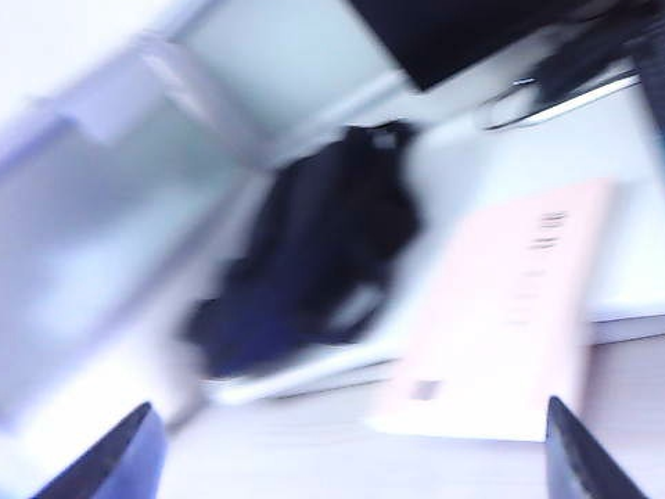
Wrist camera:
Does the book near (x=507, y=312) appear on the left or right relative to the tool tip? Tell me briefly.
Looks like right.

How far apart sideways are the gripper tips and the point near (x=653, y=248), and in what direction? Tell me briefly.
Just about 16.1 centimeters to the right.

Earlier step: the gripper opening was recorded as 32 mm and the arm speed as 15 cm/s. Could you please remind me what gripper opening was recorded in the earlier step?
32 mm

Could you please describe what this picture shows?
A blurry, tilted view from a gripper shows a pale pink booklet or sheet and a dark, crumpled-looking item on a white surface, with other dark objects at the top right.

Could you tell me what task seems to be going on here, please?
Possibly reaching for the pale pink booklet

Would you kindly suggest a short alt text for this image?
Blurry gripper view of a cluttered white surface

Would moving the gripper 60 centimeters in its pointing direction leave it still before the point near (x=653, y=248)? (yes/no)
No

